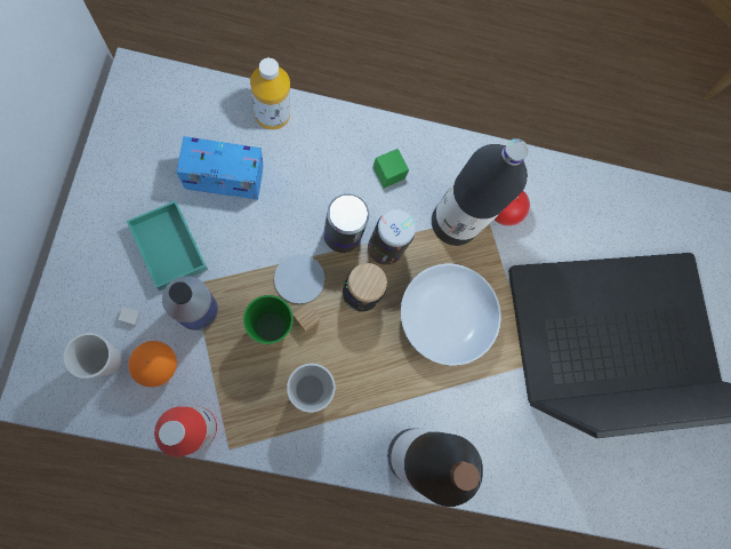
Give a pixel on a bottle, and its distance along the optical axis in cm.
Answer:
(185, 430), 78.9 cm

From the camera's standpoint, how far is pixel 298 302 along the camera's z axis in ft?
3.315

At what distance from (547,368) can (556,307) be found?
110 mm

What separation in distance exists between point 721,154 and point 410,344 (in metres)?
1.505

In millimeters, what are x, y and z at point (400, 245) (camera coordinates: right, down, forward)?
(54, -45, 926)

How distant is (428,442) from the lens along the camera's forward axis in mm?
760

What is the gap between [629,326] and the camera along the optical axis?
1.060 metres

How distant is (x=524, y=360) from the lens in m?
1.027

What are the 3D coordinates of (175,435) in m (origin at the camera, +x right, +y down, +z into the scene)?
(-0.242, 0.204, 0.765)

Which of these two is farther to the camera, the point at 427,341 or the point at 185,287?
the point at 427,341

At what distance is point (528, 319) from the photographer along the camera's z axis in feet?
3.421

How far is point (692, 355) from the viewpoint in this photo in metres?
1.062

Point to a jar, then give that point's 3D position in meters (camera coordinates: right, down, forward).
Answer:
(391, 237), at (0.039, -0.057, 0.921)

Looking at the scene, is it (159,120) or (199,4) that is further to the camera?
(199,4)

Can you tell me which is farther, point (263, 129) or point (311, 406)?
point (263, 129)

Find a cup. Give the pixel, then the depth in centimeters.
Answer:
(91, 356), 94.8 centimeters

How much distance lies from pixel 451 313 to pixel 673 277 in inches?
16.48

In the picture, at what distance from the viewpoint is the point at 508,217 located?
3.400 feet

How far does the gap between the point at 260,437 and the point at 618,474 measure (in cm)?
60.1

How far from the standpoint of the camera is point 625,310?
106.7 cm
